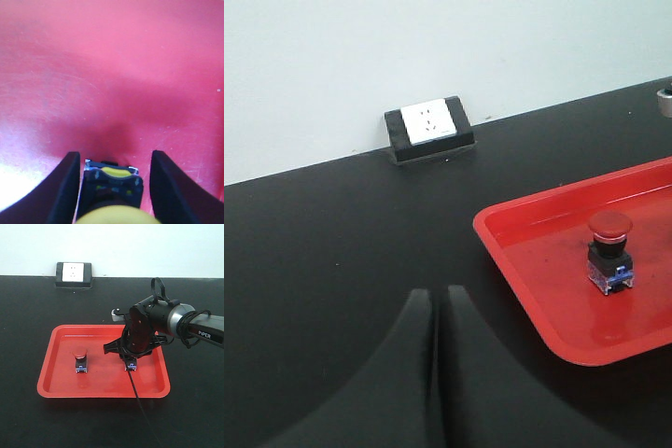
| the yellow-capped switch located at (112,195) depth from viewpoint | 105 millimeters |
